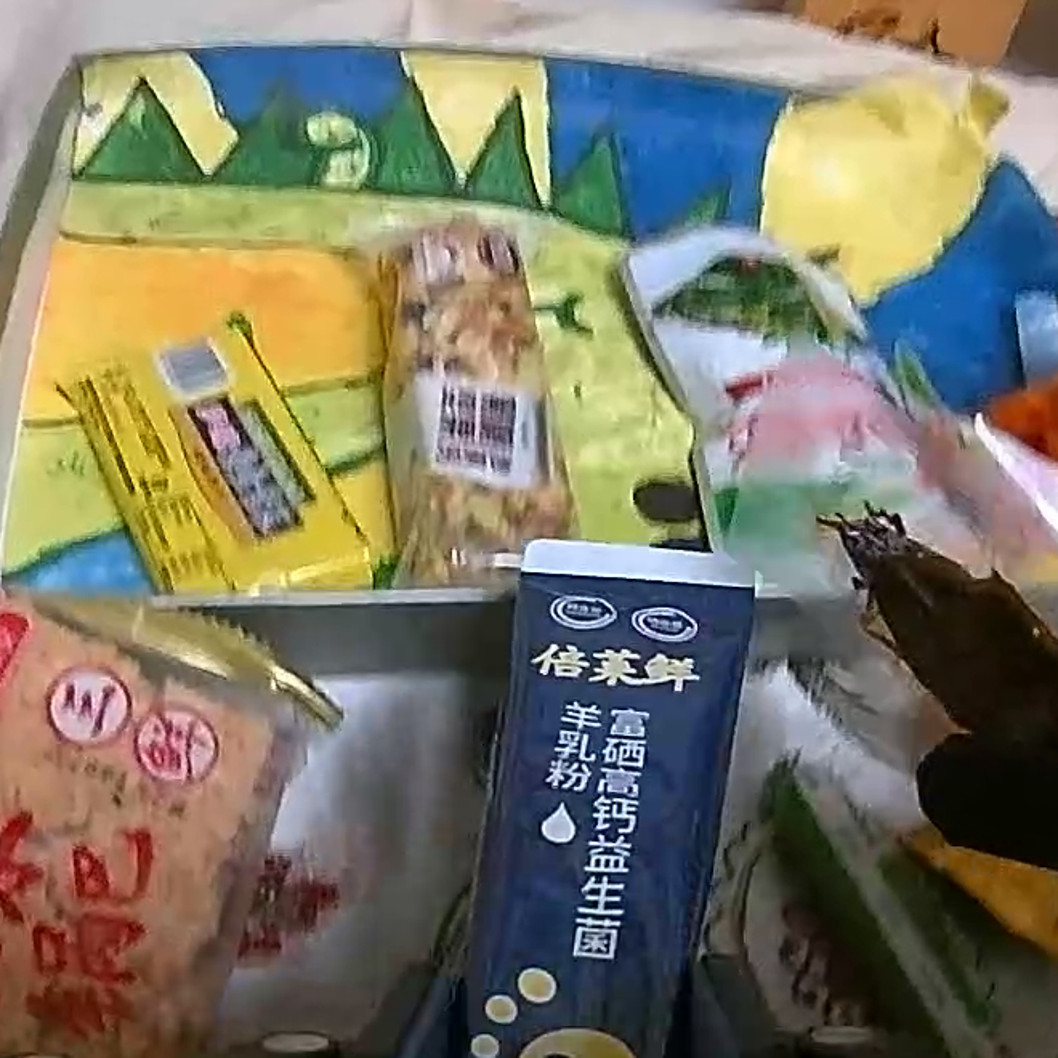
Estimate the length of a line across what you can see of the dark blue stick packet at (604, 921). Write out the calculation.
Actual size: about 3.2 cm
Edge pixels: (474, 901), (699, 937)
Size in the image = sqrt((699 - 474)^2 + (937 - 901)^2) = 228 px
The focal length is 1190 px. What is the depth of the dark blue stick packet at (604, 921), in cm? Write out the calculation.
Distance = focal length * actual size / size in the image = 1190 * 3.2 / 228 = 16.7 cm
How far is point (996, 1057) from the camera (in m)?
0.222
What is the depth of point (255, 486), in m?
0.284
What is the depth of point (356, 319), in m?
0.344
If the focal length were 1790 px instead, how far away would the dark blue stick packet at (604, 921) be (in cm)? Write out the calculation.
Distance = focal length * actual size / size in the image = 1790 * 3.2 / 228 = 25.1 cm
